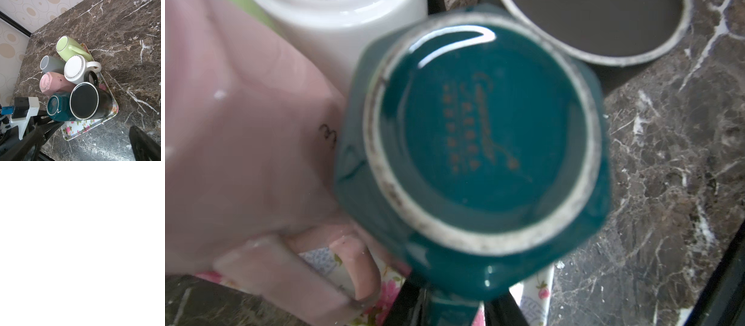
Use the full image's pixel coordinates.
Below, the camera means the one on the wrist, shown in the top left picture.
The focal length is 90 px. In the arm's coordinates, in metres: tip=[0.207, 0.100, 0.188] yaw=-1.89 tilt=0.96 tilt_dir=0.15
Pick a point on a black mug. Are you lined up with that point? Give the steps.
Black mug: pixel (84, 100)
Where the gripper would land, going straight down: (122, 121)
Error right in the image ~ -0.056 m
Error up in the image ~ 0.043 m
Image right, in the arm's axes = (cos(yaw), sin(yaw)) = (cos(-1.89), sin(-1.89)) = (-0.314, -0.949)
Image up, in the arm's axes = (-sin(yaw), cos(yaw)) = (0.949, -0.314)
Move = error right * image right + error up * image up = -0.056 * (-0.314, -0.949) + 0.043 * (0.949, -0.314) = (0.058, 0.040) m
New position = tip + move = (0.207, 0.100) + (0.058, 0.040) = (0.265, 0.140) m
Distance to move = sqrt(0.058**2 + 0.040**2) = 0.070 m
Lined up (within 0.02 m)? 0.070 >= 0.02, so no
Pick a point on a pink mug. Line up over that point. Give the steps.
Pink mug: pixel (52, 83)
Where the gripper would land, going straight down: (122, 121)
Error right in the image ~ -0.166 m
Error up in the image ~ 0.100 m
Image right, in the arm's axes = (cos(yaw), sin(yaw)) = (cos(-1.89), sin(-1.89)) = (-0.314, -0.949)
Image up, in the arm's axes = (-sin(yaw), cos(yaw)) = (0.949, -0.314)
Move = error right * image right + error up * image up = -0.166 * (-0.314, -0.949) + 0.100 * (0.949, -0.314) = (0.147, 0.126) m
New position = tip + move = (0.207, 0.100) + (0.147, 0.126) = (0.354, 0.226) m
Distance to move = sqrt(0.147**2 + 0.126**2) = 0.194 m
Lined up before moving (within 0.02 m)? 0.194 >= 0.02, so no
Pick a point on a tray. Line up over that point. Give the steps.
Tray: pixel (83, 129)
Where the gripper would land, going straight down: (122, 121)
Error right in the image ~ -0.122 m
Error up in the image ~ -0.025 m
Image right, in the arm's axes = (cos(yaw), sin(yaw)) = (cos(-1.89), sin(-1.89)) = (-0.314, -0.949)
Image up, in the arm's axes = (-sin(yaw), cos(yaw)) = (0.949, -0.314)
Move = error right * image right + error up * image up = -0.122 * (-0.314, -0.949) + (-0.025) * (0.949, -0.314) = (0.015, 0.124) m
New position = tip + move = (0.207, 0.100) + (0.015, 0.124) = (0.222, 0.224) m
Distance to move = sqrt(0.015**2 + 0.124**2) = 0.125 m
Lined up before moving (within 0.02 m)? 0.125 >= 0.02, so no
